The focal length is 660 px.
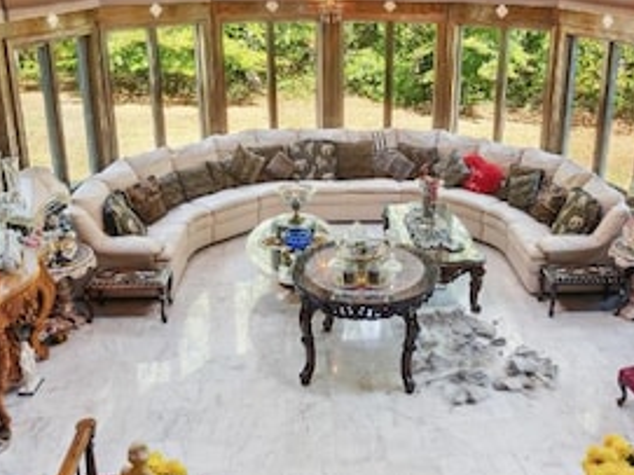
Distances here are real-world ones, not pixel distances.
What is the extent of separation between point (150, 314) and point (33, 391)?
1289 mm

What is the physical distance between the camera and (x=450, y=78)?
8592 mm

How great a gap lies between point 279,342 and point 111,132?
11.6ft

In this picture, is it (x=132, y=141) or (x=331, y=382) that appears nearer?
(x=331, y=382)

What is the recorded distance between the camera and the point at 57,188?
5736 mm

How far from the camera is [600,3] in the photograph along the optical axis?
6.84m

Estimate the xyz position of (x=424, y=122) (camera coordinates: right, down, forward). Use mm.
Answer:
(1571, -1679, 9270)

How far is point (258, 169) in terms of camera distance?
8343 millimetres

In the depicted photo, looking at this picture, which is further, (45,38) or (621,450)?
(45,38)

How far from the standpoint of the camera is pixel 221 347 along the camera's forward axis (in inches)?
238

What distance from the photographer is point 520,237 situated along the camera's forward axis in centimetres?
684

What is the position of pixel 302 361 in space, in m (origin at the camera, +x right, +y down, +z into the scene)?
(-0.09, 1.02, 5.83)

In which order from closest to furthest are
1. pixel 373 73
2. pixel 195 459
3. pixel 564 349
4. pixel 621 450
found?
pixel 621 450
pixel 195 459
pixel 564 349
pixel 373 73

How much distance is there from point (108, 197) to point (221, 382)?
2523 mm

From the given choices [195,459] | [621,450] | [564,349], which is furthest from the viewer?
[564,349]

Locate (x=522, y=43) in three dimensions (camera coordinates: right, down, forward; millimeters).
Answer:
(2802, -2642, 8445)

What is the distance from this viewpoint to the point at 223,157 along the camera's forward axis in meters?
8.34

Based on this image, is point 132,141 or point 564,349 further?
point 132,141

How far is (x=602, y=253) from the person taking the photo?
6423 millimetres

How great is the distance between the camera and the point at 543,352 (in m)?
5.81

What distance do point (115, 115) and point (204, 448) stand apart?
4.70 m

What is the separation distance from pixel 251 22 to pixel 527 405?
5.84 meters

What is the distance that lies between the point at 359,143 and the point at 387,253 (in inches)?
118
